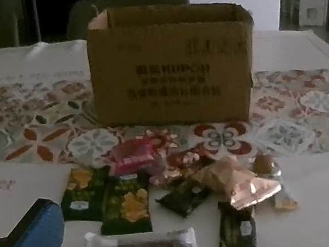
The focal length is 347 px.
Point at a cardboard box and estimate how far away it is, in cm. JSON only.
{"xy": [171, 66], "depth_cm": 47.2}
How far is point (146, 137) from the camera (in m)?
0.489
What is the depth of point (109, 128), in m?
0.510
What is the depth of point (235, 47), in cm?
46.4
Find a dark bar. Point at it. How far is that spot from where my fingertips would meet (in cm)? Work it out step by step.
Where the fingertips would meet: at (208, 193), depth ≈ 12.9 cm
Dark bar: at (238, 239), depth ≈ 30.5 cm
Ahead = object depth - fingertip depth = 30.5 - 12.9 = 17.6 cm
Right of the fingertips ≈ 3.0 cm
Down from the fingertips ≈ 9.6 cm
Straight-line distance = √(ahead² + right² + down²) = √(17.6² + 3.0² + 9.6²) = 20.3 cm
